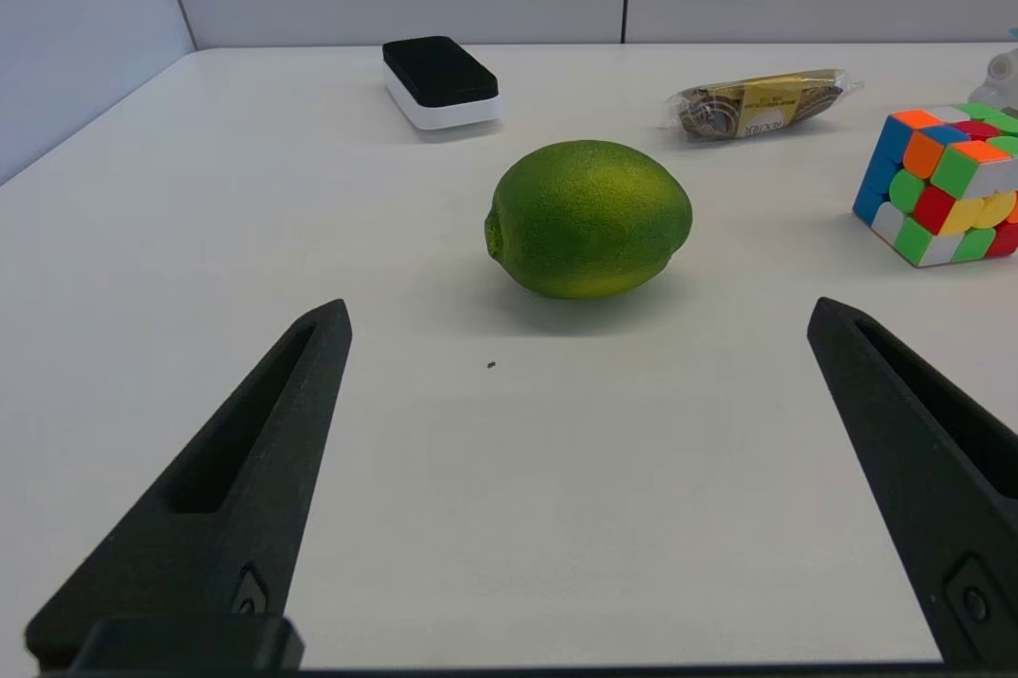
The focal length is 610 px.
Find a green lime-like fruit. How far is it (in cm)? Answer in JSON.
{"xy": [587, 217], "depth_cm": 23.6}
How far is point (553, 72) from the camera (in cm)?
51.8
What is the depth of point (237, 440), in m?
0.09
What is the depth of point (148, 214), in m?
0.34
